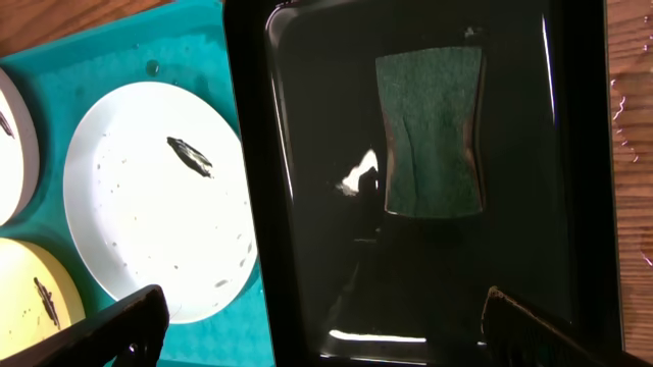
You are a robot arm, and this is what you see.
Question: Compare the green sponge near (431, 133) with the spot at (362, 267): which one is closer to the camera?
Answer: green sponge near (431, 133)

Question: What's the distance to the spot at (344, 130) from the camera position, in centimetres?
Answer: 21.7

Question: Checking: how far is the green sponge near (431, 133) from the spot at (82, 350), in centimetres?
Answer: 17.2

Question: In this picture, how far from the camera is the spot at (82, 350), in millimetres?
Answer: 63

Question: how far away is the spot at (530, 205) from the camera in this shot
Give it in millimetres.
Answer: 189

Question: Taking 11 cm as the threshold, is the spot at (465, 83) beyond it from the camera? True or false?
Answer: true

